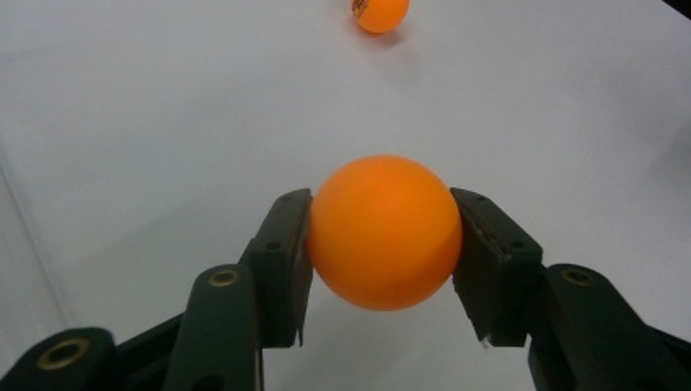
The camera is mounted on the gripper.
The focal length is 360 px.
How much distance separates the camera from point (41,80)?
~18.4 cm
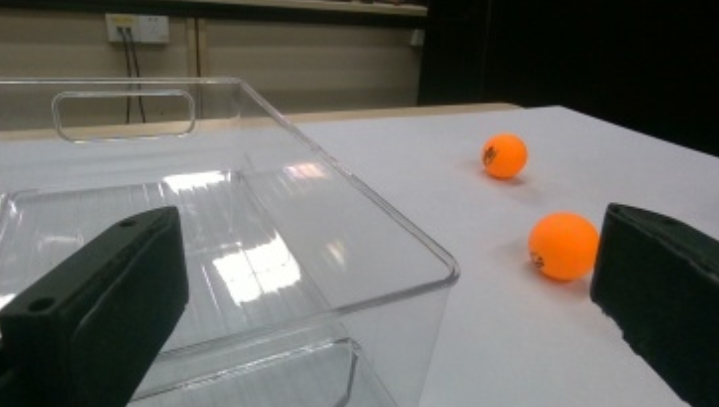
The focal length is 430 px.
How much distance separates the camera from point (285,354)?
~10.4 cm
